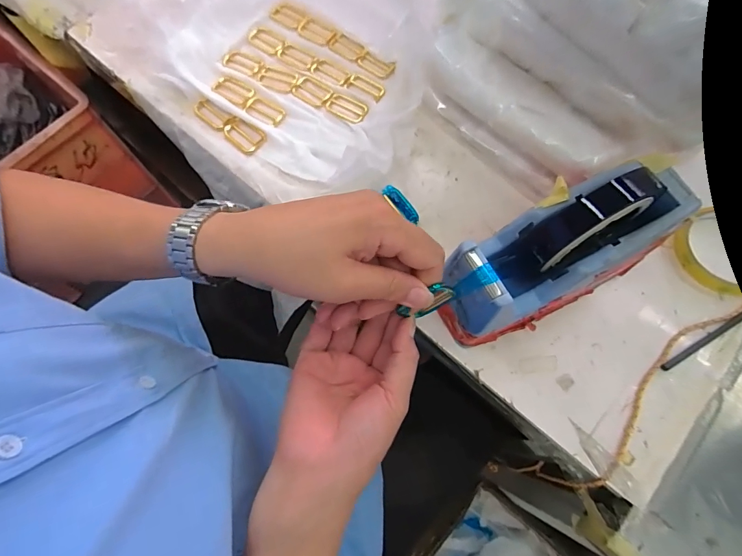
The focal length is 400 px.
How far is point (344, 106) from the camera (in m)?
0.44
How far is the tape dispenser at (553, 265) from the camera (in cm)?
32.1
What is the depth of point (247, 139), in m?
0.43
